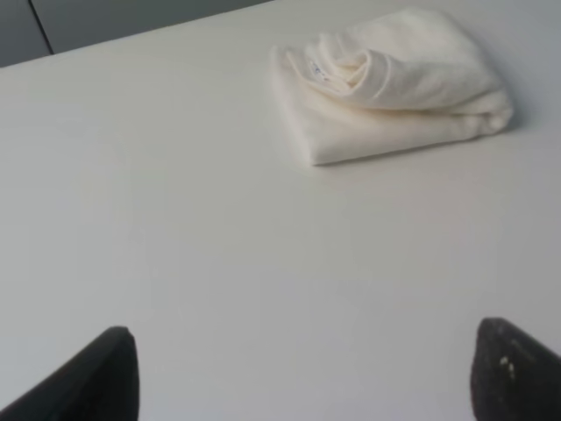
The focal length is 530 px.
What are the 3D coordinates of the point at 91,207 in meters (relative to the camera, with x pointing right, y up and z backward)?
(-0.169, 0.001, -0.482)

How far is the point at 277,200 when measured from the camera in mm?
482

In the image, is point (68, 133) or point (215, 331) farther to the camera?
point (68, 133)

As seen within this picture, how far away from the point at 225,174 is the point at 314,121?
0.100m

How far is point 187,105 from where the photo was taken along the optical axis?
1.859 ft

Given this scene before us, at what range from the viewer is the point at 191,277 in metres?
0.433

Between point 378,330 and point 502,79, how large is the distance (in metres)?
0.337

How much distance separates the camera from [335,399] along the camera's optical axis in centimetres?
36.8

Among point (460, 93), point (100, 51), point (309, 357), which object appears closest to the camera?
point (309, 357)

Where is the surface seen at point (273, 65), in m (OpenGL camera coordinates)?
(-0.007, 0.156, -0.586)

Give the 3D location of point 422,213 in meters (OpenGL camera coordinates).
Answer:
(0.126, -0.005, -0.470)

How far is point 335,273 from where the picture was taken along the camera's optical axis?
17.03 inches

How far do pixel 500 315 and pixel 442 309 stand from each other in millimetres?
43

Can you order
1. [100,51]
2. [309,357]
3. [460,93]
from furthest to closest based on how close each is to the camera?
[100,51]
[460,93]
[309,357]

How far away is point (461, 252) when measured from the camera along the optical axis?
44.3cm

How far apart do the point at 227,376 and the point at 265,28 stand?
0.434m

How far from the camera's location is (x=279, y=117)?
0.551 meters

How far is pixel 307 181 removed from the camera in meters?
0.496

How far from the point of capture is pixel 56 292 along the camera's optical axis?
0.427 m

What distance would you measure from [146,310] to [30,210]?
0.157m

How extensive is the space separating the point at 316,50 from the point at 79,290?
34.3 centimetres
